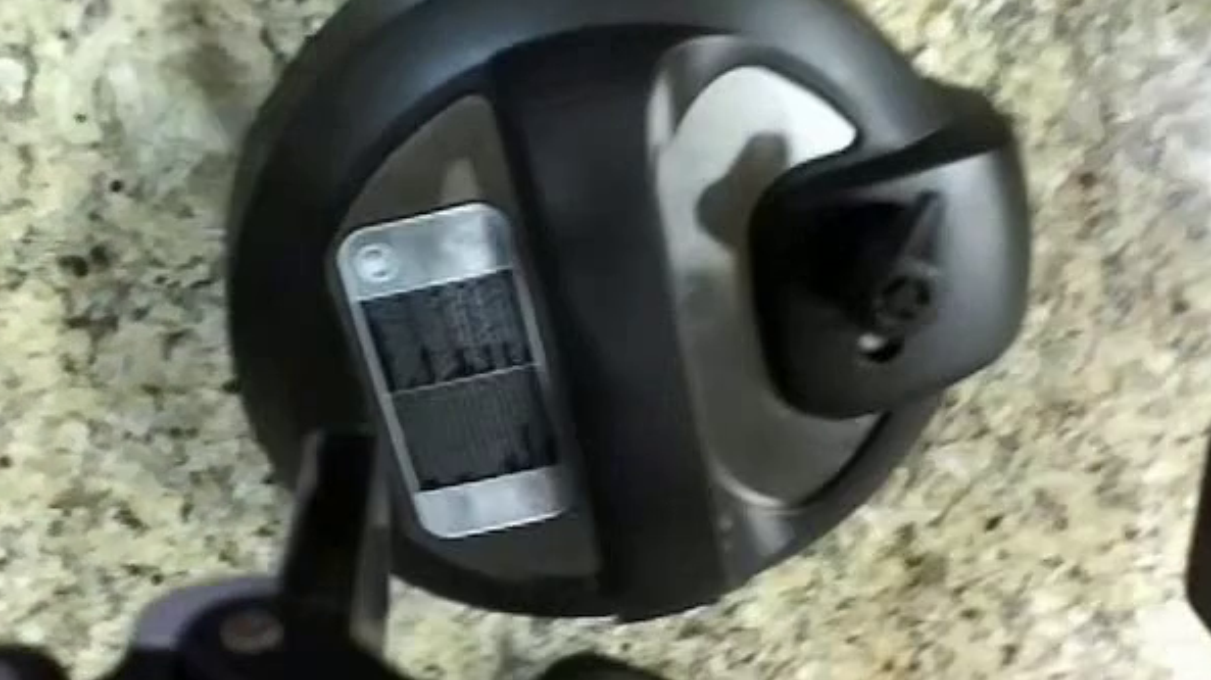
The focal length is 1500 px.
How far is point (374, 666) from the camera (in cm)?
11.2
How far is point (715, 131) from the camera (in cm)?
39.4
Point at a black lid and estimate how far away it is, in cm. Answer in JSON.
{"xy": [638, 319], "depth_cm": 36.5}
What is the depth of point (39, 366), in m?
0.453
